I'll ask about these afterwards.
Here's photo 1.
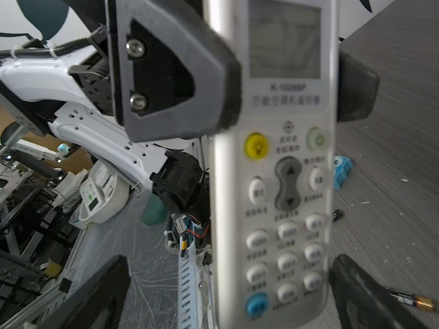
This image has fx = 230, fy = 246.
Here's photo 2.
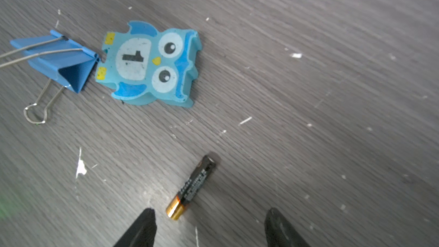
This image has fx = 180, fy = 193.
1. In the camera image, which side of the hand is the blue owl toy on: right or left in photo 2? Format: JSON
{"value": "left"}
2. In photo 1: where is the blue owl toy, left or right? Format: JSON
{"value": "right"}
